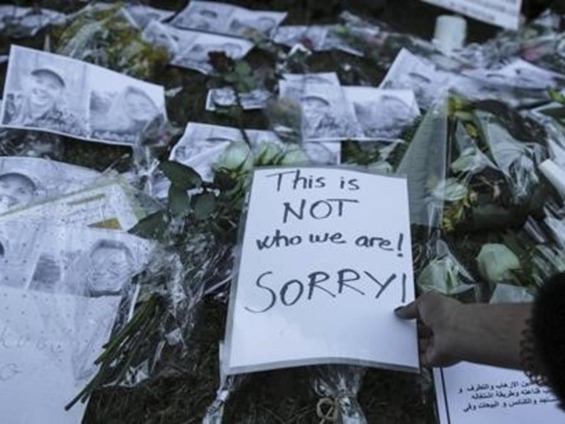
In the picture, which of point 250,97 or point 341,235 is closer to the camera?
point 341,235

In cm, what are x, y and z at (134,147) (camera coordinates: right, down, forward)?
(-27, -12, 137)

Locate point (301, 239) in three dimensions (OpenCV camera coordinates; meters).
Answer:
(0.03, 0.04, 1.07)

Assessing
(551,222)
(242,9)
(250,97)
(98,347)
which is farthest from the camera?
(242,9)

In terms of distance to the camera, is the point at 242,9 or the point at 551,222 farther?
the point at 242,9

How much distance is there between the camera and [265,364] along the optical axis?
949 mm

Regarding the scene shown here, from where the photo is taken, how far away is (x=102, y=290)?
1.08 m

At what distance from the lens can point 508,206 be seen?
1.23 metres

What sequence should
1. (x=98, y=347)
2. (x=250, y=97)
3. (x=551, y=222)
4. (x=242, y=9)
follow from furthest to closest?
(x=242, y=9), (x=250, y=97), (x=551, y=222), (x=98, y=347)

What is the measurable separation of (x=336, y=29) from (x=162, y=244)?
969mm

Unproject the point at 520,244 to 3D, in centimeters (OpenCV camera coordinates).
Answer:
(38, 5, 118)

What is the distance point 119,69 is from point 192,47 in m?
0.24

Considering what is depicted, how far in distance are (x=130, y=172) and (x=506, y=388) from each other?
720 mm

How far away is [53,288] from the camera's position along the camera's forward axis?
3.52 feet

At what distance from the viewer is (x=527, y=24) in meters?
2.05

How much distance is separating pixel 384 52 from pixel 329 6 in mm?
312

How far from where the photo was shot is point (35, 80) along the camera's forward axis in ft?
4.65

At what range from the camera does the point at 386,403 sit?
1.01 metres

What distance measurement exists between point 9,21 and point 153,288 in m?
0.98

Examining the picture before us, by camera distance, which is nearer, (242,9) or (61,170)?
(61,170)

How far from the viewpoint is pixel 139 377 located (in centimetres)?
101

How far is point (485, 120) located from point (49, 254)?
796 millimetres

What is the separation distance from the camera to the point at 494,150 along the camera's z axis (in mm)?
1299
